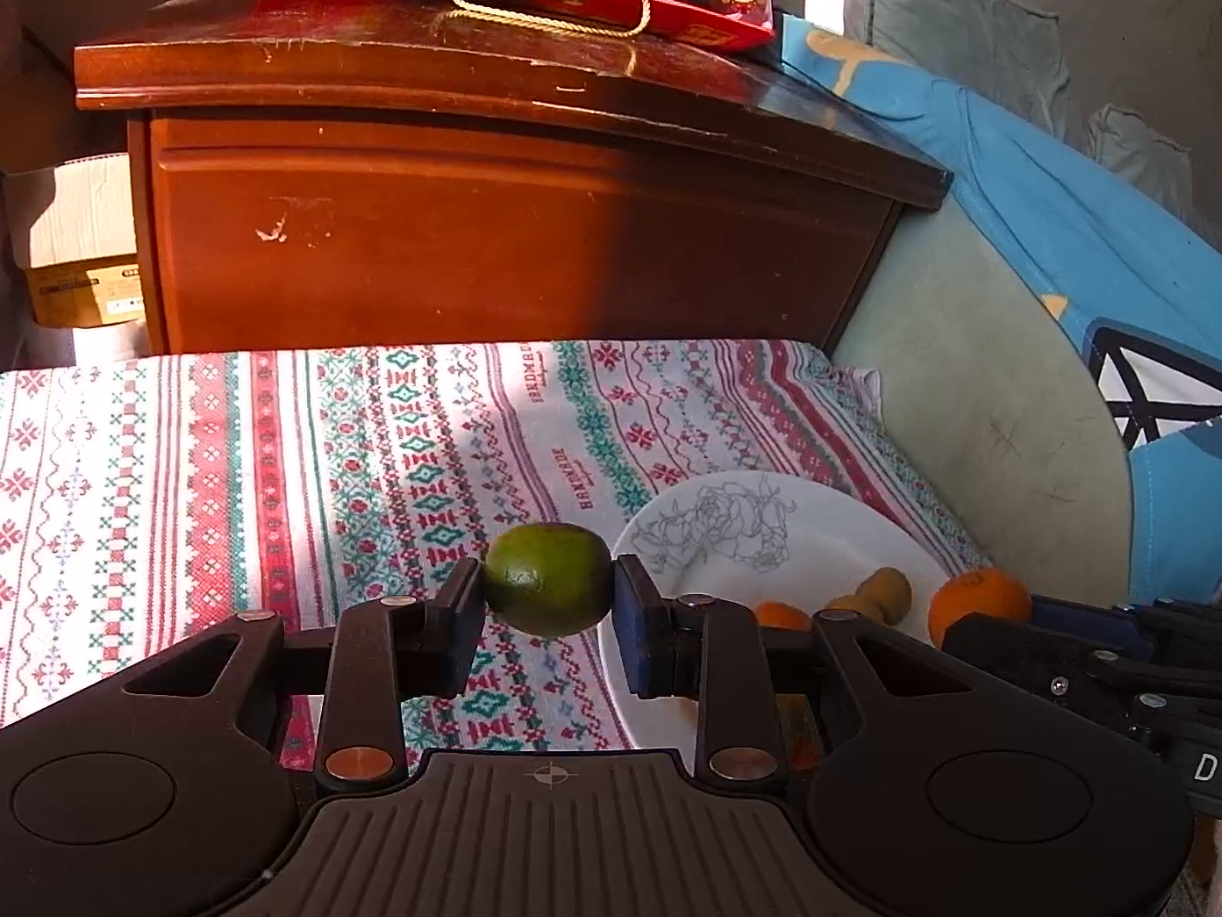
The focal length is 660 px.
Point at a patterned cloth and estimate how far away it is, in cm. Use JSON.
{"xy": [61, 523], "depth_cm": 21.8}
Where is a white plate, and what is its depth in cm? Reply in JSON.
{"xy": [734, 535], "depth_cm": 29.9}
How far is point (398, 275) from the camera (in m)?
0.32
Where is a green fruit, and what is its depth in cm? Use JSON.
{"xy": [549, 578], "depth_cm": 13.7}
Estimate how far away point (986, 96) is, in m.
0.54
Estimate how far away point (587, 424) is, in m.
0.34
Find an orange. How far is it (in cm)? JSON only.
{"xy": [782, 611], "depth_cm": 23.7}
